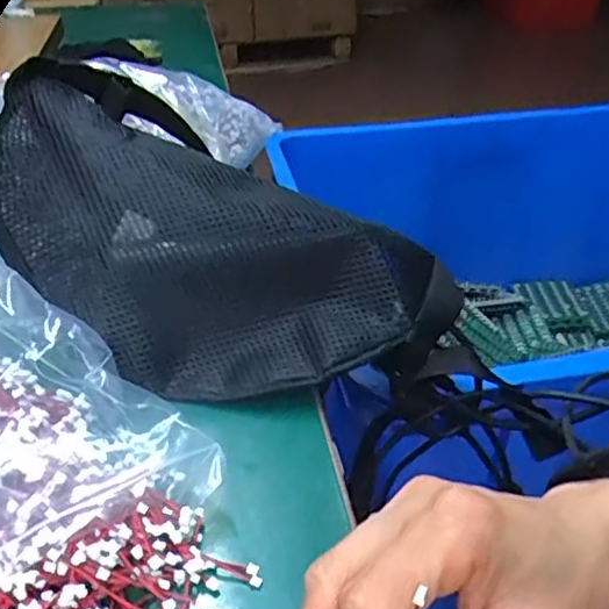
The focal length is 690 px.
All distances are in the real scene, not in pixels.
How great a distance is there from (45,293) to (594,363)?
0.365 metres

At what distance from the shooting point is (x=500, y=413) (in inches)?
16.78

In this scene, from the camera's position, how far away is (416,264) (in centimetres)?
40.5

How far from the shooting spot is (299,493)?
0.334m

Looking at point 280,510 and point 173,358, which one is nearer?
point 280,510

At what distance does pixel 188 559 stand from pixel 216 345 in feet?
0.428

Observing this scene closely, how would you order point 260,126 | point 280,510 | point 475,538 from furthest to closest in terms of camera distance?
point 260,126
point 280,510
point 475,538

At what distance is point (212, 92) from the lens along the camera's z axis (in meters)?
0.591

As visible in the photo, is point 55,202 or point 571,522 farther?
point 55,202

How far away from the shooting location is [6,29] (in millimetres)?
1063

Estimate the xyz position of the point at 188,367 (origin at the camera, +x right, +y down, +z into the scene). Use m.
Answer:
(-0.066, 0.036, 0.390)

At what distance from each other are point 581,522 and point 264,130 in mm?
480

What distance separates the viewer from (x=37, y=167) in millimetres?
419

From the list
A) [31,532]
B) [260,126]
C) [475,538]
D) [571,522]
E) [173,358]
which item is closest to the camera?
[475,538]

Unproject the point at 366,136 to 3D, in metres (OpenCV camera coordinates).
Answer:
(0.074, -0.200, 0.818)

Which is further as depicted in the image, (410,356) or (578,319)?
(578,319)

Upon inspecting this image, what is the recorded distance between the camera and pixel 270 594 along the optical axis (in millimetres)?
294

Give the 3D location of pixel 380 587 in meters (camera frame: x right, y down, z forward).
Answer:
(0.023, 0.087, 0.212)

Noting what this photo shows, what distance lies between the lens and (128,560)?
11.32 inches

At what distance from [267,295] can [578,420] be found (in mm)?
204

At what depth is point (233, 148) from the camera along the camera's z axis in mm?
591

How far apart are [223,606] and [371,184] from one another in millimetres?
694
